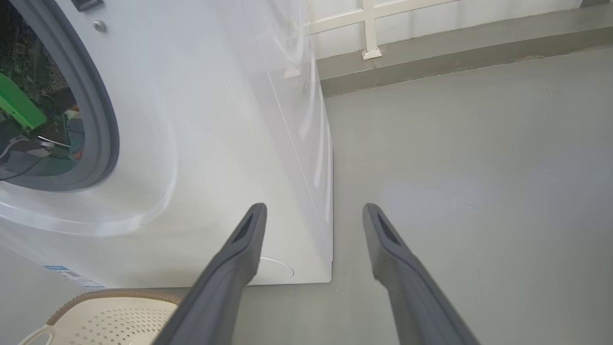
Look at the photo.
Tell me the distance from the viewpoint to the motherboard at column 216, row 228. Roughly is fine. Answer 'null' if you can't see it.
null

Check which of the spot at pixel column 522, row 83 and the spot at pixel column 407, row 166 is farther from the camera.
the spot at pixel column 522, row 83

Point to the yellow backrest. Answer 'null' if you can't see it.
null

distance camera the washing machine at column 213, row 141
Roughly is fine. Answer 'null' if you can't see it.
21 cm

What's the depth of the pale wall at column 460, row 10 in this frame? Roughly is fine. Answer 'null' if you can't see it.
87 cm

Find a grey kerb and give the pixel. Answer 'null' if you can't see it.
column 460, row 48

